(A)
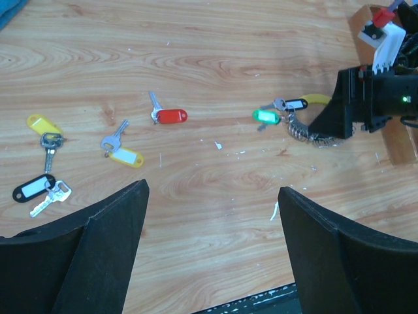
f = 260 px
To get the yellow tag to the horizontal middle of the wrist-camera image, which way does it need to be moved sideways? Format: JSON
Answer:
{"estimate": "right"}
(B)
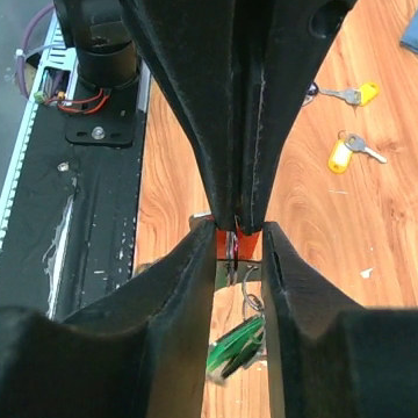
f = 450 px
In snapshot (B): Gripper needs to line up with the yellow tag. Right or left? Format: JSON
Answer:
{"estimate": "right"}
